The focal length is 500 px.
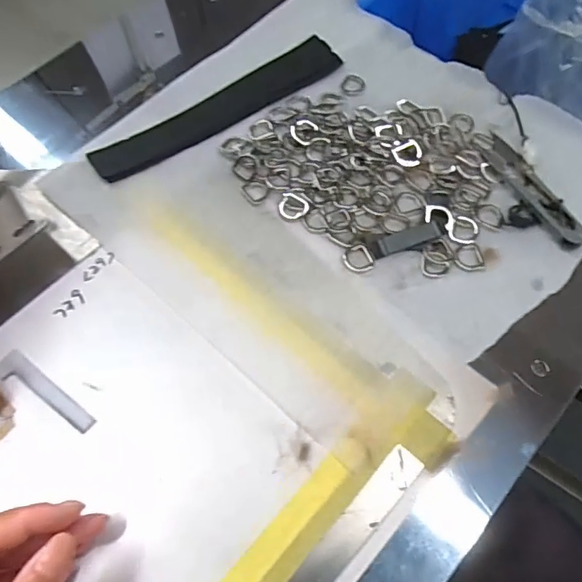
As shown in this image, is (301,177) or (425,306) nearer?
(425,306)

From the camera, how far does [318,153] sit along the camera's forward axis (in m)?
0.35

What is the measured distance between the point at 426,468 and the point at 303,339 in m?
0.10

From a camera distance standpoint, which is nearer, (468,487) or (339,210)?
(468,487)

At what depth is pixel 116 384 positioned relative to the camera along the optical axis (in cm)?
29.2

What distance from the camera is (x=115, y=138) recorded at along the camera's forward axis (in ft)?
1.20

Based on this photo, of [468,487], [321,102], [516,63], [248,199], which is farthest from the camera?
[516,63]

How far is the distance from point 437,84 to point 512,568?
38.1cm

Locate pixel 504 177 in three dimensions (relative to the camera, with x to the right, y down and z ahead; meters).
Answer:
(0.146, -0.077, 0.340)

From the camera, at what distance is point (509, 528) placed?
0.43 meters

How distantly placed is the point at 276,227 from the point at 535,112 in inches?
8.17

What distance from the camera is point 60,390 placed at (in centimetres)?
28.9

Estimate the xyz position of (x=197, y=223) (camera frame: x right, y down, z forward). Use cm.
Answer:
(-6.3, -4.5, 33.6)

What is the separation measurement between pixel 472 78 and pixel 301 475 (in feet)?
1.04

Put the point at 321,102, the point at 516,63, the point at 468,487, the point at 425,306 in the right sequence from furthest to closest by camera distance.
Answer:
the point at 516,63, the point at 321,102, the point at 425,306, the point at 468,487

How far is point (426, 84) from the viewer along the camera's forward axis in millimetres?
385

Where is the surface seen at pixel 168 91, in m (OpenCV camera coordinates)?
(-0.094, -0.153, 0.384)

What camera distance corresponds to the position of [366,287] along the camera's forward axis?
12.29 inches

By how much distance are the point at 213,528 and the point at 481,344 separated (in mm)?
181

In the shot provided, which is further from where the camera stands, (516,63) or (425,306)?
(516,63)

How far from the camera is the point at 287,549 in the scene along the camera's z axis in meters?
0.25

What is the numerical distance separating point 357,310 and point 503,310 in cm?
8.8

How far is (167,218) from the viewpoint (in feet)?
1.11
